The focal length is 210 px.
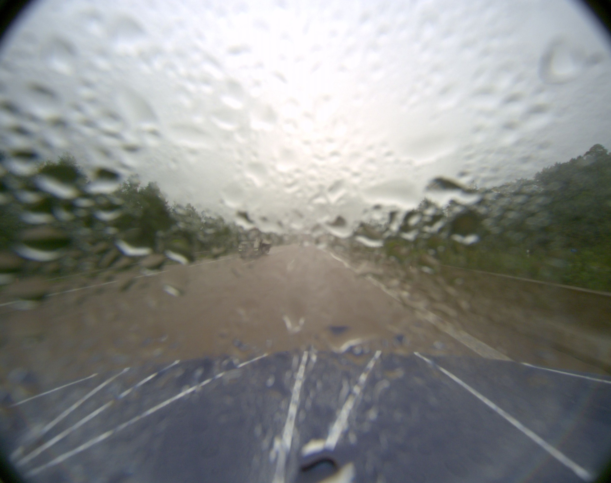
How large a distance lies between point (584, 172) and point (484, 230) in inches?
847

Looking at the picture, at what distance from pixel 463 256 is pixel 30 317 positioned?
448 inches

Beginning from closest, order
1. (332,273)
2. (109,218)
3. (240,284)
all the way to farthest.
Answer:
(240,284)
(332,273)
(109,218)

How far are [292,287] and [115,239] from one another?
35.8m

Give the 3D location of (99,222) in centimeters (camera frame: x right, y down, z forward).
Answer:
(-2452, -246, 2534)

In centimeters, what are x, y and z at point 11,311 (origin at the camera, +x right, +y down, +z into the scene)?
(-813, 187, 590)

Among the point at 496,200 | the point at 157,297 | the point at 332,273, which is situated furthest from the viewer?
the point at 496,200

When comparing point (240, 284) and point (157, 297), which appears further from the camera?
point (240, 284)

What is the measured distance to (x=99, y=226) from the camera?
25179 millimetres

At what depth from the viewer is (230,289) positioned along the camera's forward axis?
26.0 ft

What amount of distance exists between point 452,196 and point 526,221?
32715mm

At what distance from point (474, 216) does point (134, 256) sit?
306 ft

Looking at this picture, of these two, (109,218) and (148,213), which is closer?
(109,218)

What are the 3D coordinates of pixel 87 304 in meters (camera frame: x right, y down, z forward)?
(-6.52, 1.80, 6.39)

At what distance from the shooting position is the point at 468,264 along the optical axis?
5.33 metres

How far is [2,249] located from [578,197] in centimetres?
7203

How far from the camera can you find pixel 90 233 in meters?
30.2

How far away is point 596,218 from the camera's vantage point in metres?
34.0

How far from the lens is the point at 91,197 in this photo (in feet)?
97.6

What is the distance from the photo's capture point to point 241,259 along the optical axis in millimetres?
21630

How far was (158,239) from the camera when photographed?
134 feet

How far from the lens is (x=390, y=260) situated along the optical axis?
30.1 ft
